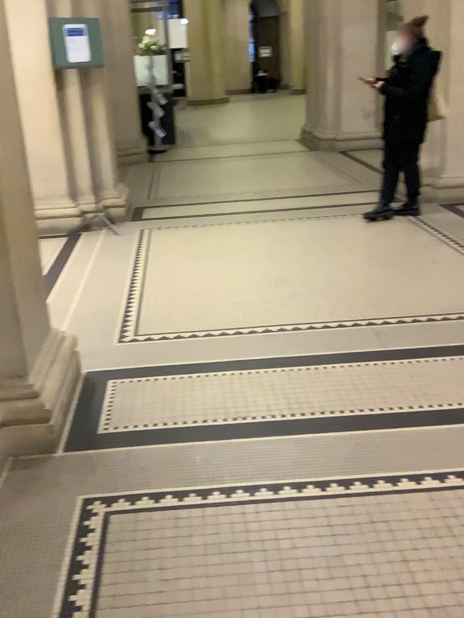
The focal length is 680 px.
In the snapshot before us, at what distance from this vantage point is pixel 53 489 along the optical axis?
2397mm

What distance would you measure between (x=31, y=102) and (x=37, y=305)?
0.95 m

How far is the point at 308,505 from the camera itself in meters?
2.25

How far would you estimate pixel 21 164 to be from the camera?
8.42 ft

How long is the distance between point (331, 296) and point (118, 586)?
2.49 metres

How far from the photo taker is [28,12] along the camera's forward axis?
272 cm

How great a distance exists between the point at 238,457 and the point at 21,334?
951 millimetres

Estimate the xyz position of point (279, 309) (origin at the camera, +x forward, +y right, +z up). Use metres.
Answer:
(3.96, 0.28, 0.00)

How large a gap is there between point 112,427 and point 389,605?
4.32ft

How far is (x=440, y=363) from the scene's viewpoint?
127 inches

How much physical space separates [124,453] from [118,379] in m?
0.65

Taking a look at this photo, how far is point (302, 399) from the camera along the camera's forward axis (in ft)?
9.68

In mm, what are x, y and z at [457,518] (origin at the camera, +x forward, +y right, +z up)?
(2157, 689, -640)

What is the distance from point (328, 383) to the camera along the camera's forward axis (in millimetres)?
3088

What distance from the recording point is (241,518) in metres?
2.20

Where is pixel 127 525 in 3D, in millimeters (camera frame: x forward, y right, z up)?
(2201, -331, -686)

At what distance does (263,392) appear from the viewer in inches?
119
